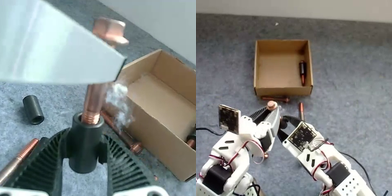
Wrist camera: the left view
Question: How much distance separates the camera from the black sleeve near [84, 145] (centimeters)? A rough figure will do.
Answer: The depth is 10cm.

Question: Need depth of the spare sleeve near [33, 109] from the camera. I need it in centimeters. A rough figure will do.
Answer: It's 22cm away.

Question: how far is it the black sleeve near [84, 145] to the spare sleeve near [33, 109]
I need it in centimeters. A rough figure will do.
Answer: Somewhere around 14cm.

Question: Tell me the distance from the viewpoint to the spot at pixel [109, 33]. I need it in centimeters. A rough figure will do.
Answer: About 9cm from the camera.

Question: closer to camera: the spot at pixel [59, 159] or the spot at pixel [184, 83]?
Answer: That would be the spot at pixel [59, 159].

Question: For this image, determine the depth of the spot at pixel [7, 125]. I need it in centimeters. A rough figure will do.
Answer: The camera is 21cm from the spot at pixel [7, 125].

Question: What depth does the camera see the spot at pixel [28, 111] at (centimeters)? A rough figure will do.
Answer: The depth is 22cm.

